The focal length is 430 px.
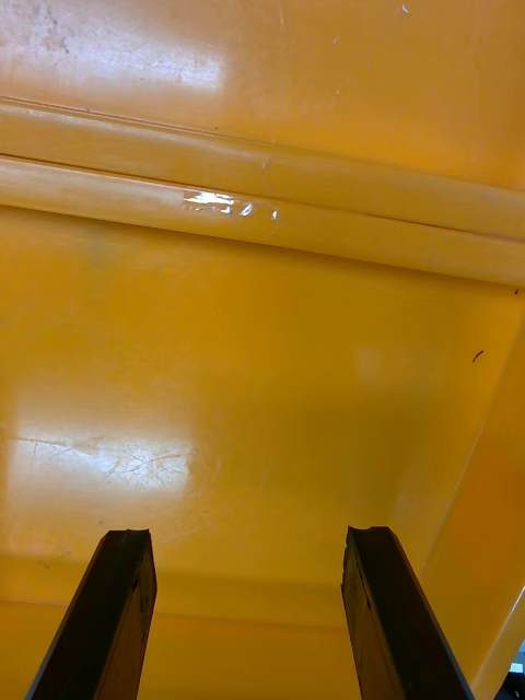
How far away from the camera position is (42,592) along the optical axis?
0.29 m

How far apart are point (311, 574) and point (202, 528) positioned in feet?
0.27

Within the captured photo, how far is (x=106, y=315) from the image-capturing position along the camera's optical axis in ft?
0.72

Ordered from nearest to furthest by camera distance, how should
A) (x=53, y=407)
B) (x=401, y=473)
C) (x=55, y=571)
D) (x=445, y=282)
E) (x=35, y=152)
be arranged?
(x=35, y=152) → (x=445, y=282) → (x=53, y=407) → (x=401, y=473) → (x=55, y=571)

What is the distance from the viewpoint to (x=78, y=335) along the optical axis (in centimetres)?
22.3

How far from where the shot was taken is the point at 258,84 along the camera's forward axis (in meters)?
0.18

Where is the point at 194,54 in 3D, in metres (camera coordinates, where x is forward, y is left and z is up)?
(0.181, 0.025, 0.121)

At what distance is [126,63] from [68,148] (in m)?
0.07

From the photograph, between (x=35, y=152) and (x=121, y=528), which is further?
(x=121, y=528)

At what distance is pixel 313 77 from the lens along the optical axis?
7.27 inches

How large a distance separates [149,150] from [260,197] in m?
0.04

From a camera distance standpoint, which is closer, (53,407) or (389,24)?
(389,24)

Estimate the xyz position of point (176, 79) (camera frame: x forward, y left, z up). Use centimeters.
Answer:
(18.4, 3.3, 11.2)

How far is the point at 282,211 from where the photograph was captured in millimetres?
142

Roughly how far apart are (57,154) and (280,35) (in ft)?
0.36

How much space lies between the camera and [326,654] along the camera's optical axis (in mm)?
298

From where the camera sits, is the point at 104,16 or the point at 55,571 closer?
the point at 104,16

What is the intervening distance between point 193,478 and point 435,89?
235mm

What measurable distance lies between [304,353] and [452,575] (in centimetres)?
17.4

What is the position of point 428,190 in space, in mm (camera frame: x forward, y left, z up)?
(140, -58, 49)

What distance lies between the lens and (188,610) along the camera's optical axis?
0.29 m

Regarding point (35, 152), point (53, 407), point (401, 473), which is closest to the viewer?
point (35, 152)

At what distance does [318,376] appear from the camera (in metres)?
0.23
